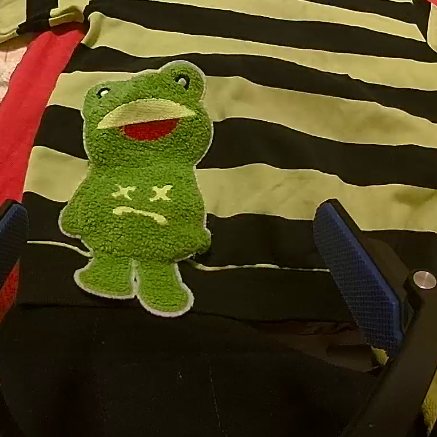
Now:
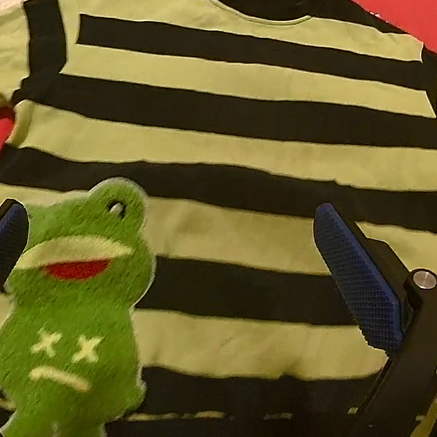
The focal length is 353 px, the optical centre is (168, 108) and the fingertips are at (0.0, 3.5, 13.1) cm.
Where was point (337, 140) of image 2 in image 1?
[346, 50]
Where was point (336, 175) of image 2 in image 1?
[348, 72]
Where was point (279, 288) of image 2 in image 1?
[314, 147]
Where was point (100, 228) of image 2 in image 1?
[170, 94]
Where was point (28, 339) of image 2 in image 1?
[107, 189]
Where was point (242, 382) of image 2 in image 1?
[294, 223]
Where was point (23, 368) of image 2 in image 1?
[105, 208]
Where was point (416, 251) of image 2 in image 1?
[417, 129]
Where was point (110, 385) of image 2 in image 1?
[182, 224]
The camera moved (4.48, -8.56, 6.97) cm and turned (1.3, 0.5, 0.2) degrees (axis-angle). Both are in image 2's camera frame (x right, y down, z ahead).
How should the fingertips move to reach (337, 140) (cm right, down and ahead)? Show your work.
Same point in image 1: (346, 50)
Lens distortion: too large to triangulate
Depth by eye ≈ 28.6 cm
Right of the camera ≈ 14.9 cm
Down from the camera ≈ 2.8 cm
From the fingertips = (right, down, depth) - fingertips = (14.9, 2.8, 28.6) - (0.0, 3.5, 13.1) = (14.9, -0.7, 15.5) cm
Is that point where the fingertips would close? no
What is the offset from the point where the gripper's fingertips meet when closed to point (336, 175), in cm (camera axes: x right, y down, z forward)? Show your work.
Same point in image 1: (348, 72)
Lens distortion: too large to triangulate
Depth by eye ≈ 26.6 cm
Right of the camera ≈ 13.9 cm
Down from the camera ≈ 5.6 cm
From the fingertips = (right, down, depth) - fingertips = (13.9, 5.6, 26.6) - (0.0, 3.5, 13.1) = (13.9, 2.1, 13.5) cm
Is that point where the fingertips would close? no
